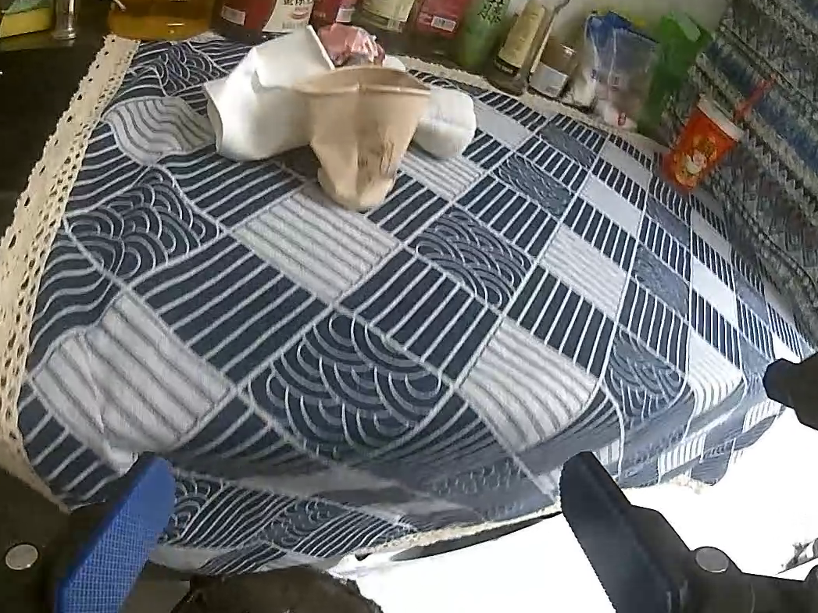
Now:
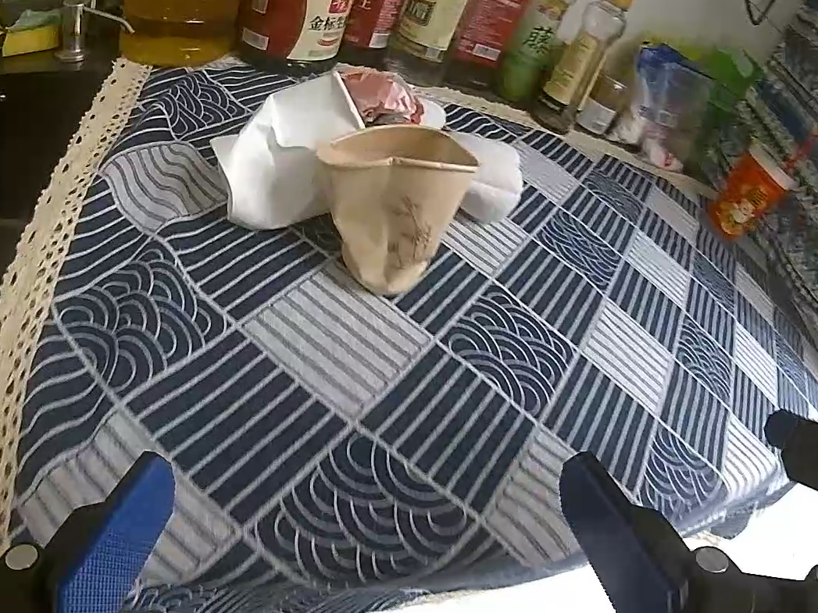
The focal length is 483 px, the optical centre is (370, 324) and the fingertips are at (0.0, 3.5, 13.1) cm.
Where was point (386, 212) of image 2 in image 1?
[355, 133]
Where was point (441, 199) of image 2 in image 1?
[402, 118]
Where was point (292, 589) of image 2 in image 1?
[284, 458]
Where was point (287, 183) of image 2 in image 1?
[269, 118]
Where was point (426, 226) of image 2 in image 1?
[390, 142]
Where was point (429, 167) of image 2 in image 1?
[391, 92]
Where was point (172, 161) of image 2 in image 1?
[164, 111]
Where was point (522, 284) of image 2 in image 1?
[480, 207]
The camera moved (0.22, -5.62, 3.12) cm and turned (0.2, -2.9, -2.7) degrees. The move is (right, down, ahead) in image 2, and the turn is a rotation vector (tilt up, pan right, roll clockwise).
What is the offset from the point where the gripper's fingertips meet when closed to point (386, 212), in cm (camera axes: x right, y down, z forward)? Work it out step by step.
Match in image 1: (355, 133)
Lens distortion: too large to triangulate
Depth: about 24.0 cm
Right of the camera = (x - centre x) * depth / focal length = (386 - 370) * 24.0 / 483 = 0.8 cm
Down from the camera = (y - centre y) * depth / focal length = (212 - 324) * 24.0 / 483 = -5.6 cm
From the fingertips = (right, down, depth) - fingertips = (0.8, -5.6, 24.0) - (0.0, 3.5, 13.1) = (0.8, -9.1, 10.9) cm
Between the fingers? no
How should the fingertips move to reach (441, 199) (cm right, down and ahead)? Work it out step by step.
Match in image 1: (402, 118)
Lens distortion: too large to triangulate
Depth: about 23.3 cm
Right of the camera: about 3.5 cm
Down from the camera: about -6.2 cm
From the fingertips = (right, down, depth) - fingertips = (3.5, -6.2, 23.3) - (0.0, 3.5, 13.1) = (3.5, -9.7, 10.2) cm
Between the fingers? no
